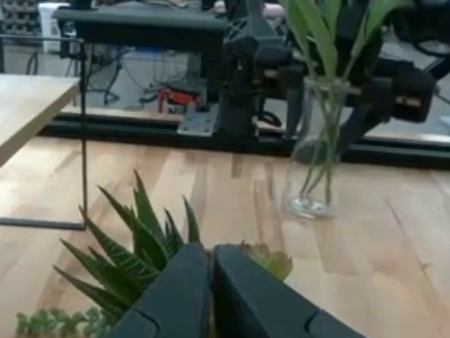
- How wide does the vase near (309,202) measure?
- Around 0.047 meters.
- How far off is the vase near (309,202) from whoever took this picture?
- Around 0.586 meters.
